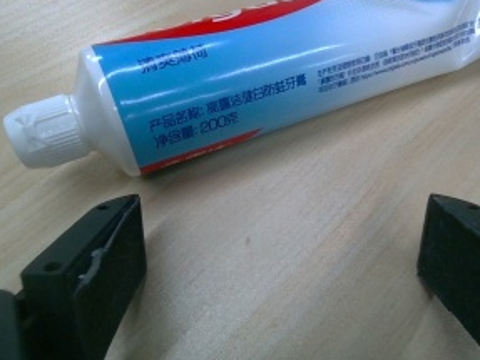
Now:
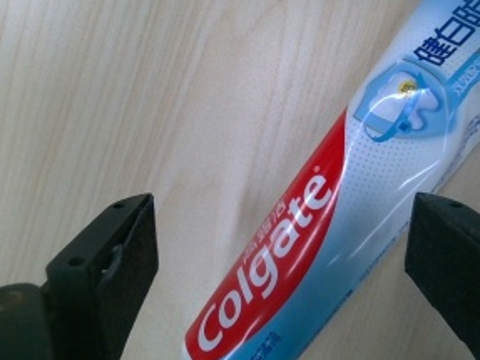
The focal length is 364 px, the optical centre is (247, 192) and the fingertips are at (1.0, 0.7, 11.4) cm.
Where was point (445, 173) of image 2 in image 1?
[434, 36]
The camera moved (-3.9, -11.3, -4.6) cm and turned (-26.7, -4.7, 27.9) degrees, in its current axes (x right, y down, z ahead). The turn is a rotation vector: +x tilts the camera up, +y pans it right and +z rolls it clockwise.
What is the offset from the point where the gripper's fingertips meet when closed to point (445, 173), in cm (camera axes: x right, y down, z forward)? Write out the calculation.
In image 1: (434, 36)
Lens distortion: small
Without the rotation = (434, 36) rotated by (26.7, 4.7, -27.9) degrees = (376, -399)
Parallax in y = -399 − 173 = -572 px
Pixels from centre = -399 − 192 = -591 px
Depth = (focal length × move down − pixels from centre × move ahead) ÷ parallax = (364 × (-11.3) − (-591) × (-4.6)) ÷ (-572) = (-4113.2 − 2718.6) ÷ (-572) = -6831.8 ÷ (-572) = 11.9 cm
Right of the camera = (x − centre x) × depth ÷ focal length = (445 − 247) × 11.9 ÷ 364 = 6.5 cm
Down from the camera = (y − centre y) × depth ÷ focal length = (173 − 192) × 11.9 ÷ 364 = -0.6 cm
From the fingertips = (right, down, depth) − fingertips = (6.5, -0.6, 11.9) − (1.0, 0.7, 11.4) = (5.5, -1.3, 0.5) cm
Would the fingertips close on that exact spot? no
